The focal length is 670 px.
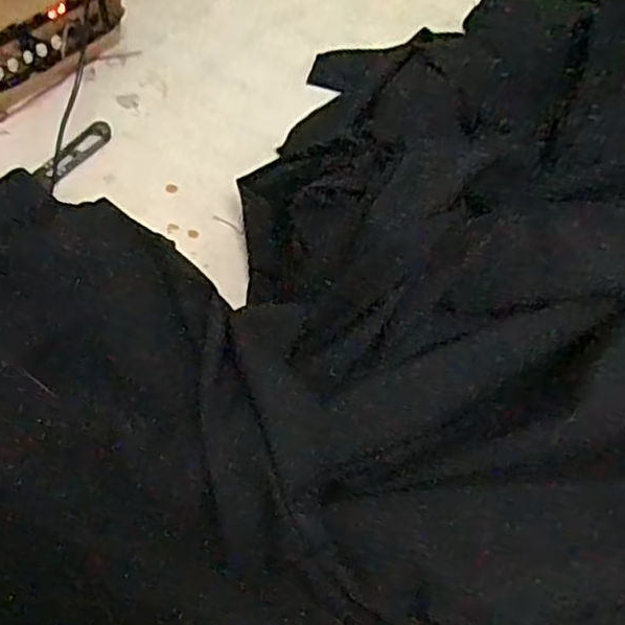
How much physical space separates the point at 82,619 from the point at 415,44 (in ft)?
2.057

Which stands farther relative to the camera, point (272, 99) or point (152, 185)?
point (272, 99)

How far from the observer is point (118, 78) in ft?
2.287

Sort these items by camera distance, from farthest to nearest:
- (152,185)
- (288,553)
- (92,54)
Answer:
(92,54), (152,185), (288,553)

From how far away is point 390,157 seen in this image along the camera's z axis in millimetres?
514

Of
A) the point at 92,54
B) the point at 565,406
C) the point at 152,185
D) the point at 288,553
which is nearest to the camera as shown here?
the point at 288,553

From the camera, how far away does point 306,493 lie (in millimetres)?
399

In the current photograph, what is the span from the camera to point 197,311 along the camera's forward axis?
44.7 centimetres

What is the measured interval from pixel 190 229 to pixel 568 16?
0.393 meters

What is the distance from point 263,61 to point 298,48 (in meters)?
0.042

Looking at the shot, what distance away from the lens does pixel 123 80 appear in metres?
0.698

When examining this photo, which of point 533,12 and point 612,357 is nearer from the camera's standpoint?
point 612,357

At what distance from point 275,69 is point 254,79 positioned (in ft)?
0.086

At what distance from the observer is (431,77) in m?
0.702

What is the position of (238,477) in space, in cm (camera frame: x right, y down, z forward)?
(-4.7, 10.2, 39.6)

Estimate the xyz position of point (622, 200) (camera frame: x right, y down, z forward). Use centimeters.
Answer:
(20.8, -7.0, 53.6)

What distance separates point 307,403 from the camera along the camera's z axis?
417 millimetres

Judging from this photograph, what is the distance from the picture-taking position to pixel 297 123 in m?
0.711

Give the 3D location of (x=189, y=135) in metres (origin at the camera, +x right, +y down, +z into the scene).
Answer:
(-0.126, -0.164, 0.678)

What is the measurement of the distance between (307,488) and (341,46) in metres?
0.539

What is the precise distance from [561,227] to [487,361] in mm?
116

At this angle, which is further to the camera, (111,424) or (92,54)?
(92,54)

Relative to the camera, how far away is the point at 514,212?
514 mm
